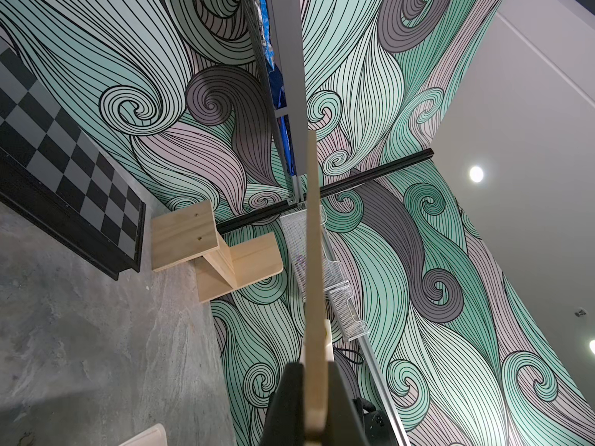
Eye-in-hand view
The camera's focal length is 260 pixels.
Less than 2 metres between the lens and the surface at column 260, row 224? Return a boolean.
true

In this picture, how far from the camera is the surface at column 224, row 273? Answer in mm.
652 millimetres

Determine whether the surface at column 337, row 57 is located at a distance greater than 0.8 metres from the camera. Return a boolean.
false

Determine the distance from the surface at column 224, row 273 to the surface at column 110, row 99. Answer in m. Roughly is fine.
0.40 metres

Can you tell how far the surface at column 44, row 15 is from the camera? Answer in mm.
383 millimetres

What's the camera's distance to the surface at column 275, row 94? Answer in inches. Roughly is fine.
16 inches

